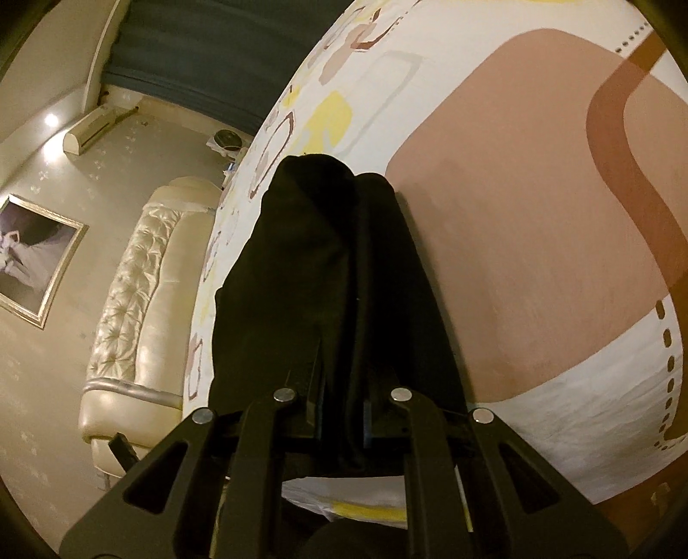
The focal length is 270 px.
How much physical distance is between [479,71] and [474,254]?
0.14 metres

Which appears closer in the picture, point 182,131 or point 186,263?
point 186,263

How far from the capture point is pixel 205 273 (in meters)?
1.19

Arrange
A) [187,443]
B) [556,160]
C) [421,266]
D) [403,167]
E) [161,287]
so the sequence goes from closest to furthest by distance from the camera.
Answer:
[187,443] < [556,160] < [421,266] < [403,167] < [161,287]

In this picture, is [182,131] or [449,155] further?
[182,131]

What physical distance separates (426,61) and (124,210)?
2.32 meters

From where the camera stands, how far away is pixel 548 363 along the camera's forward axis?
6.9 centimetres

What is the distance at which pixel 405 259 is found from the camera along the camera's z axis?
12.8 centimetres

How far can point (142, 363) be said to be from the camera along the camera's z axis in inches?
36.80

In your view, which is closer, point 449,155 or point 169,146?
point 449,155

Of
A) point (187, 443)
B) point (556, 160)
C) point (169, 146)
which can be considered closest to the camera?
point (187, 443)

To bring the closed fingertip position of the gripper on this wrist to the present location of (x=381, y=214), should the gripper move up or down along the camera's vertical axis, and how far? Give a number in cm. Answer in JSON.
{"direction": "up", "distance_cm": 7.1}

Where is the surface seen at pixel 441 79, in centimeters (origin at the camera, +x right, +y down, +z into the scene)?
(7.7, -15.5, 15.4)

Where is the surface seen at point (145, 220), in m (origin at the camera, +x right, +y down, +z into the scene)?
(-1.376, -0.393, 1.428)

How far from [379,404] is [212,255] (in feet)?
4.16

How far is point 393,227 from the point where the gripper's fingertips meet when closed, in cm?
6.9

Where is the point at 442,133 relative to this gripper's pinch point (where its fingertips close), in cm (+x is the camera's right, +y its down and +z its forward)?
(6.3, -12.9, 1.4)

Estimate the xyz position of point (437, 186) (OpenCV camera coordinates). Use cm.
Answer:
(5.4, -5.2, 13.9)

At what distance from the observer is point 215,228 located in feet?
4.59

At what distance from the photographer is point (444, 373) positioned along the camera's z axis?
0.320ft

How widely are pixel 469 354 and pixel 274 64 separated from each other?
3079 millimetres

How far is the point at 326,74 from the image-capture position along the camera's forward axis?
1.585ft

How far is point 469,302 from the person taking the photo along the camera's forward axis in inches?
4.15

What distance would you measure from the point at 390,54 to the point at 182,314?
138.6 cm

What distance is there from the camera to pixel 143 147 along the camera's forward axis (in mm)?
1946

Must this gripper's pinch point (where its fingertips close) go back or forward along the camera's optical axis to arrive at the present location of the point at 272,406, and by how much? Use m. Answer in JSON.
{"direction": "back", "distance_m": 0.061}

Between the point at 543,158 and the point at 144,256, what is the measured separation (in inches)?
70.02
